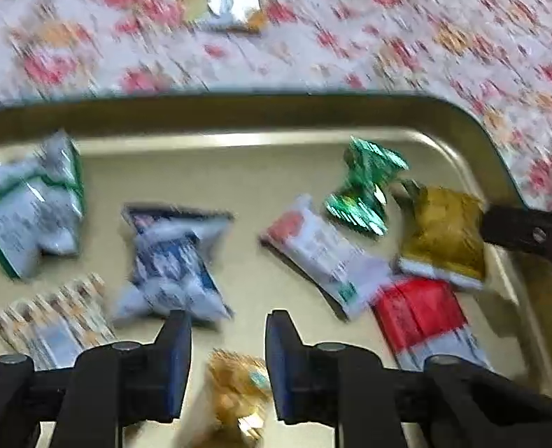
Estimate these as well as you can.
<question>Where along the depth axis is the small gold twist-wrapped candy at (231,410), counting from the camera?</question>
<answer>About 20.8 centimeters.</answer>
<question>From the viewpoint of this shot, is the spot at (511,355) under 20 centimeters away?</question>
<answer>No.</answer>
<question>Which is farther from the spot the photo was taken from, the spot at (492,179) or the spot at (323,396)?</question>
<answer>The spot at (492,179).</answer>
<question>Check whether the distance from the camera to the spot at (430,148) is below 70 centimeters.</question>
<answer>Yes.</answer>
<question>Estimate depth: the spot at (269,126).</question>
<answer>About 29.9 centimeters.</answer>
